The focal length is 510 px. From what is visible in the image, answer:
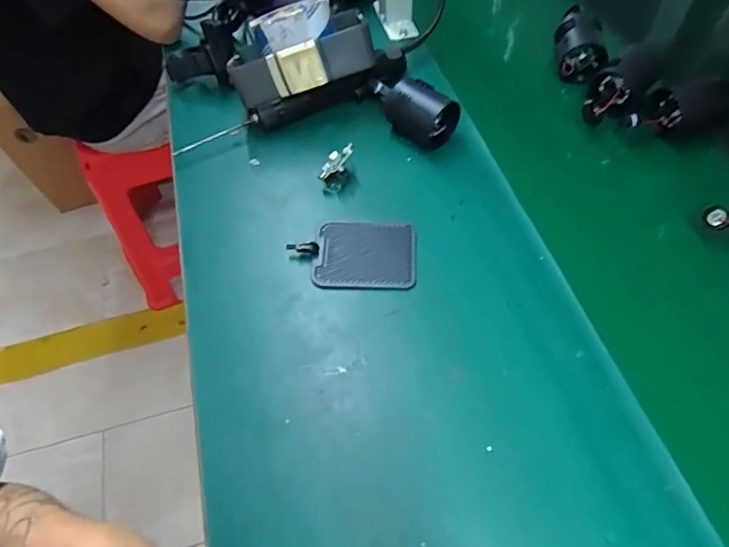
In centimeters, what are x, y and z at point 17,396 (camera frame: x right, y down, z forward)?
(-84.9, 30.2, 123.9)

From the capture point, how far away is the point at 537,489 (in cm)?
37.9

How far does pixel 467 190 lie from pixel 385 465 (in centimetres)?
28.8

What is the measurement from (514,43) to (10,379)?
4.860 feet

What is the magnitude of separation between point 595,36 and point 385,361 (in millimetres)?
500

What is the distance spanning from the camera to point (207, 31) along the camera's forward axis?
0.60m

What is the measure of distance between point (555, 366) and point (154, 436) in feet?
3.47

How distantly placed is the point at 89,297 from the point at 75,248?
186 mm

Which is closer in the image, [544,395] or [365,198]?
[544,395]

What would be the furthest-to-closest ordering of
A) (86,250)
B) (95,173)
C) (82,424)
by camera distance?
1. (86,250)
2. (82,424)
3. (95,173)

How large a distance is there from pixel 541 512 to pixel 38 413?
4.110 feet

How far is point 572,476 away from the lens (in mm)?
379

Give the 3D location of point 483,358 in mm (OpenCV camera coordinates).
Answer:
(102, 73, 433)

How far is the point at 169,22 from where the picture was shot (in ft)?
2.27

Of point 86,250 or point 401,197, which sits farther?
point 86,250

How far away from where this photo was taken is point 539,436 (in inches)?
15.46

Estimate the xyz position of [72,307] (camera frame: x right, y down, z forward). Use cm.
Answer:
(-85.1, 9.9, 147.3)

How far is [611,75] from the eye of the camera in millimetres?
582

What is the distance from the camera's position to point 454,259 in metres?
0.49

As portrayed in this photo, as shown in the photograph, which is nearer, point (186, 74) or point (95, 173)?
point (186, 74)

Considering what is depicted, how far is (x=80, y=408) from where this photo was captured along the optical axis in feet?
4.03

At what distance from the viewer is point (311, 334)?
17.83 inches

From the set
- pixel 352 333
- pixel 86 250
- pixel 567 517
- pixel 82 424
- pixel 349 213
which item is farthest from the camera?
pixel 86 250
